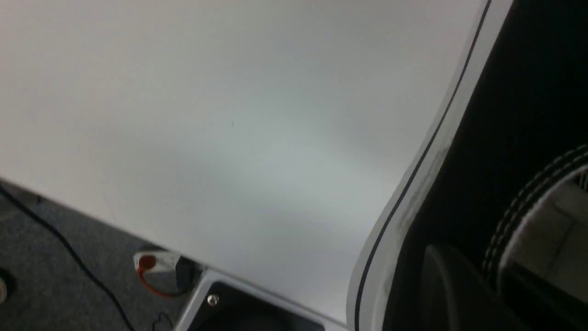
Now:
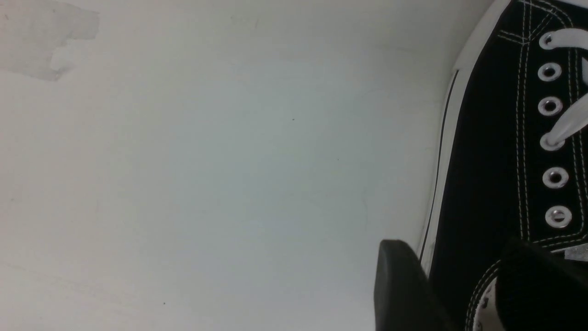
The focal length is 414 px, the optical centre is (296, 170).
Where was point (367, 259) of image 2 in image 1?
[418, 143]
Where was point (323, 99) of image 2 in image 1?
out of view
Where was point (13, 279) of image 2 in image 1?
[83, 96]
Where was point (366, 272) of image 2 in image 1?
[415, 155]
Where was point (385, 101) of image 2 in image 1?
out of view
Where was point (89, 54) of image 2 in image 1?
out of view
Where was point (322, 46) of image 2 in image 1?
out of view
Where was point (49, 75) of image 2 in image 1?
out of view
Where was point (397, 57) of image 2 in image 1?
out of view
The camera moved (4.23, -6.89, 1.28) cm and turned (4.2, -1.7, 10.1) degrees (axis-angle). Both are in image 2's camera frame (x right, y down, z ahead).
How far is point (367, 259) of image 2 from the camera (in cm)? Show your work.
In image 1: (418, 143)
Lens distortion: small
With the camera's turn undone = (418, 143) rotated by (-4.2, 1.7, -10.1) degrees = (427, 151)
Disparity in y = 151 − 259 = -108 px
Pixels from centre = 151 − 170 = -19 px
Depth = (focal length × move down − pixels from centre × move ahead) / disparity = (414 × (-6.89) − (-19) × 1.28) / (-108) = (-2852.46 − (-24.32)) / (-108) = -2828.14 / (-108) = 26.2 cm
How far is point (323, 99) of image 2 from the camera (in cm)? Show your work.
In image 1: out of view, so can't triangulate
Depth ≈ 26.1 cm
